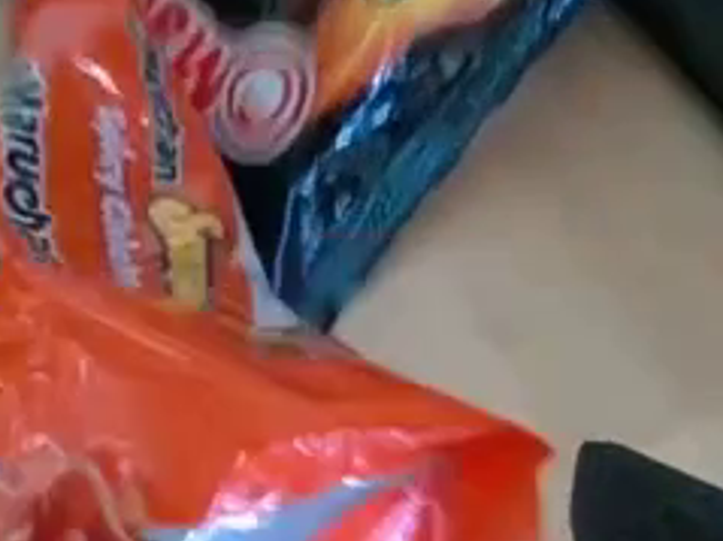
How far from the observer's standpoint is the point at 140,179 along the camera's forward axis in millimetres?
154

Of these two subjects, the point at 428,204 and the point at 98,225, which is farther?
the point at 428,204

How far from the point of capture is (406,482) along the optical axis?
0.122 meters

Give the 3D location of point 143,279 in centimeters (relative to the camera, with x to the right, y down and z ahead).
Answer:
(-3.2, 0.1, 14.3)

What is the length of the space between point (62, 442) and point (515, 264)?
0.308 ft

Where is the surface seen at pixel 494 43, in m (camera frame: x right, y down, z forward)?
(0.022, -0.039, 0.183)

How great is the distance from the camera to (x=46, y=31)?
16.7 centimetres

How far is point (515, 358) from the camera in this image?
18.0 cm

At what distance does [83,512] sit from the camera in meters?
0.122

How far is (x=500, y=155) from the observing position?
198 mm

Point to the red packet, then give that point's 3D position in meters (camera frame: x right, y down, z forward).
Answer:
[116, 469], at (-0.031, 0.026, 0.123)

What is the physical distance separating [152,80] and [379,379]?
71 millimetres

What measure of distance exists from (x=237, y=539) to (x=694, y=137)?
117 mm

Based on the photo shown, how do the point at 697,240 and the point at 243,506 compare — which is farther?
the point at 697,240

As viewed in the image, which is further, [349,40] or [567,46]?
[567,46]

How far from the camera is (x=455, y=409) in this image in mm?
125

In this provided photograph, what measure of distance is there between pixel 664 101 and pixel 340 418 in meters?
0.105

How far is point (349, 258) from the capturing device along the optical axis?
0.187m
